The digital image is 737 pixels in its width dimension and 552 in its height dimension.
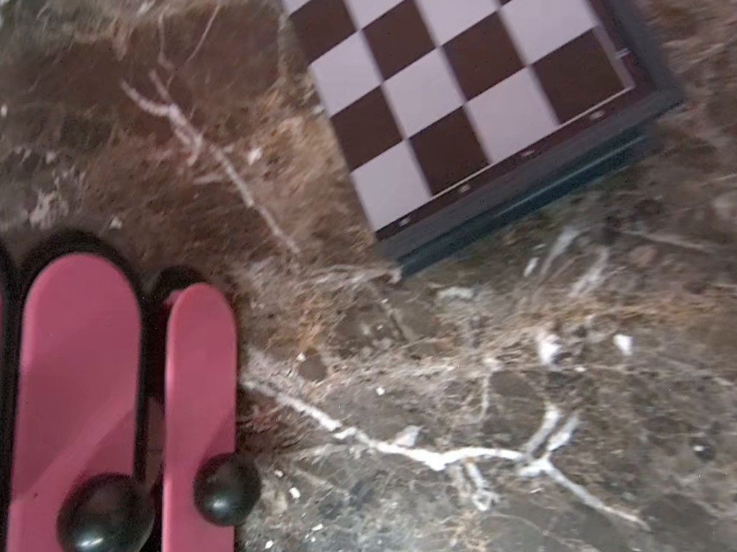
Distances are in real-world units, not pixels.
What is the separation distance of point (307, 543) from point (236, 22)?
276 millimetres

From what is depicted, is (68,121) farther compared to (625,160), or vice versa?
(68,121)

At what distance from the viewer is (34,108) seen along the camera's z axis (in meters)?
0.354

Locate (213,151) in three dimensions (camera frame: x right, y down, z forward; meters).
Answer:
(-0.090, -0.066, 0.300)

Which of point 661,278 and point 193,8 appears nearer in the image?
point 661,278

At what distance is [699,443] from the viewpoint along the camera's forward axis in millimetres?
197

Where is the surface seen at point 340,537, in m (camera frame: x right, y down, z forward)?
(-0.014, 0.121, 0.235)

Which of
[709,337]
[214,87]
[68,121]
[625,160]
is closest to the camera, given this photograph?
[709,337]

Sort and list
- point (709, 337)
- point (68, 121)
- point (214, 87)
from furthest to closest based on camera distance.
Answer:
point (68, 121) → point (214, 87) → point (709, 337)

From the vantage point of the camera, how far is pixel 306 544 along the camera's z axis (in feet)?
0.786

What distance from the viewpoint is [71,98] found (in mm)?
344

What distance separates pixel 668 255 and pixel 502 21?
0.114m

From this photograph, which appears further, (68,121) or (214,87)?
(68,121)

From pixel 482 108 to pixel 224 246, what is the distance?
155 mm

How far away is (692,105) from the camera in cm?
22.3

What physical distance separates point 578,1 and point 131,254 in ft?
0.862

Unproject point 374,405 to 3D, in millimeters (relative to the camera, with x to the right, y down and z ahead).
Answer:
(3, 61, 242)

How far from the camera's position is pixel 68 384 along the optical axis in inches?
6.86

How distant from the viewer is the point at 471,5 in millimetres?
223

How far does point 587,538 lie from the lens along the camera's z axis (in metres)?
0.202

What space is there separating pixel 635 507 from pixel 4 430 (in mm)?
234

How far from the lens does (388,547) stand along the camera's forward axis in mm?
227

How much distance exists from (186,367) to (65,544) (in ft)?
0.260
